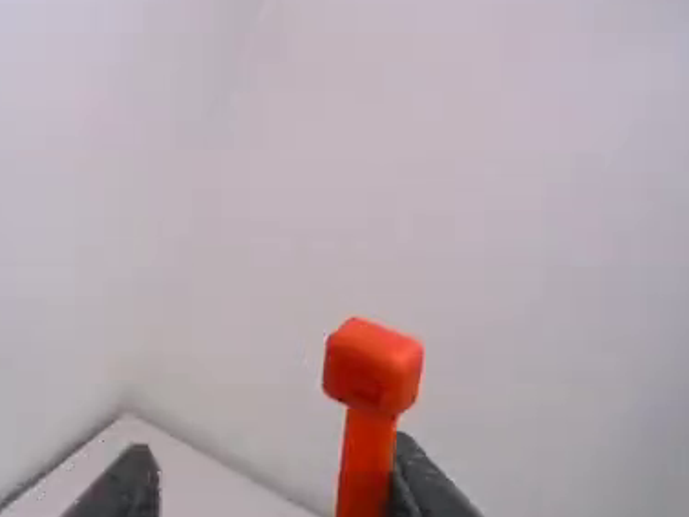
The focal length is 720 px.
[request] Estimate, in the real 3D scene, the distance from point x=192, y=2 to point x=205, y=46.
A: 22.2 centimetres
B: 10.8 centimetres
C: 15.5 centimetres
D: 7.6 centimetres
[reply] D: 7.6 centimetres
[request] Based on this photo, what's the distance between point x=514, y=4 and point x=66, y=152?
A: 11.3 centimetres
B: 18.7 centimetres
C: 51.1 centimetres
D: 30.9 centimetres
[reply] C: 51.1 centimetres
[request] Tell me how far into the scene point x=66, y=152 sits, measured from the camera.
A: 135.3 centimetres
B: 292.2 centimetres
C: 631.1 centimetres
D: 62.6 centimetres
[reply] D: 62.6 centimetres
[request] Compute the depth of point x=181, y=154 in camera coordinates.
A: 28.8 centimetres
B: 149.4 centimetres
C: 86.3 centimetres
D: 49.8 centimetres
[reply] C: 86.3 centimetres
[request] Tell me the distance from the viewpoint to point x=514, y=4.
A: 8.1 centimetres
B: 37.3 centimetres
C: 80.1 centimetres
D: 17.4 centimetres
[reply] C: 80.1 centimetres
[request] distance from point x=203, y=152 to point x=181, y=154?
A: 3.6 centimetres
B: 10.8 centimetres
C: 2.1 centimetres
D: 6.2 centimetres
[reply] D: 6.2 centimetres
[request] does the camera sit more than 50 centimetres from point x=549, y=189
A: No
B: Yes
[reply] B: Yes
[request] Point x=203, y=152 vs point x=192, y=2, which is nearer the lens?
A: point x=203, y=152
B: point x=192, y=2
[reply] B: point x=192, y=2
